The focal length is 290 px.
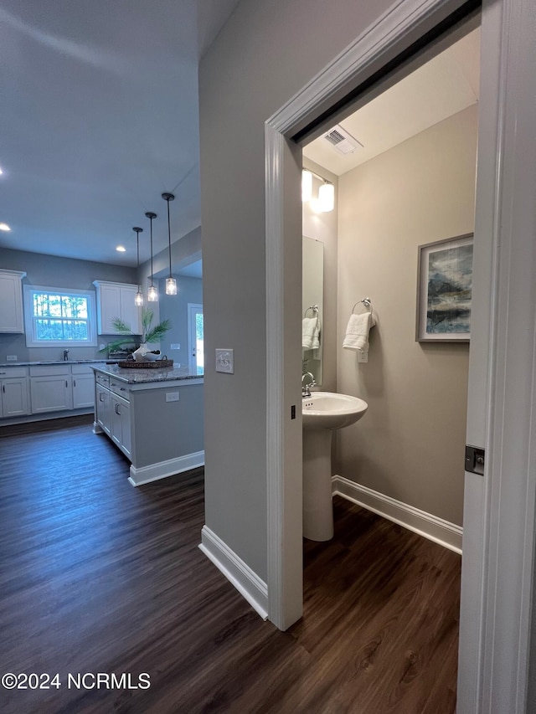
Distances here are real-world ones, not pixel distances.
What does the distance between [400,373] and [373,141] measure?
60.7 inches

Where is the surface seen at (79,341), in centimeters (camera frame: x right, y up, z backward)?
(-363, 31, -560)

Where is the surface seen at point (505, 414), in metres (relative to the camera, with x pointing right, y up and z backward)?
(0.51, -0.12, -0.62)

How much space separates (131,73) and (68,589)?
2844 millimetres

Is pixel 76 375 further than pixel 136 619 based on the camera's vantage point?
Yes

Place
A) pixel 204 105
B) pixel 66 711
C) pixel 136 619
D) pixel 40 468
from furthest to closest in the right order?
1. pixel 40 468
2. pixel 204 105
3. pixel 136 619
4. pixel 66 711

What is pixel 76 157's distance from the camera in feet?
8.16

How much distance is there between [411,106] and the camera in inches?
63.5

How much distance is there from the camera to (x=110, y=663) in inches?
45.3

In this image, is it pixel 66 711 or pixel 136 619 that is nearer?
pixel 66 711

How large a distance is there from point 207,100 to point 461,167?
4.77 ft

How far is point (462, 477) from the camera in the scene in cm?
173

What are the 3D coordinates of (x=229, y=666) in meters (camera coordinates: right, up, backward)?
(-0.15, -1.21, -1.14)

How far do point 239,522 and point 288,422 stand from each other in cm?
67

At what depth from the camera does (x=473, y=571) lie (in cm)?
68

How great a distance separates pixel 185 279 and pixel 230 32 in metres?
5.09

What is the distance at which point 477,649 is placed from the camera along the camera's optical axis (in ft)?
2.23

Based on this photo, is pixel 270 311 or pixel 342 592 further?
pixel 342 592

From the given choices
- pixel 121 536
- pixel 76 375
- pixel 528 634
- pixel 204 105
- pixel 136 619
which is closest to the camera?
pixel 528 634

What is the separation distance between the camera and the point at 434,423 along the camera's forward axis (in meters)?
1.83

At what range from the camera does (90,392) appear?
5.24 meters

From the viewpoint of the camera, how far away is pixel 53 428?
4.42 m

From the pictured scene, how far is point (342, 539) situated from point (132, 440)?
191 centimetres
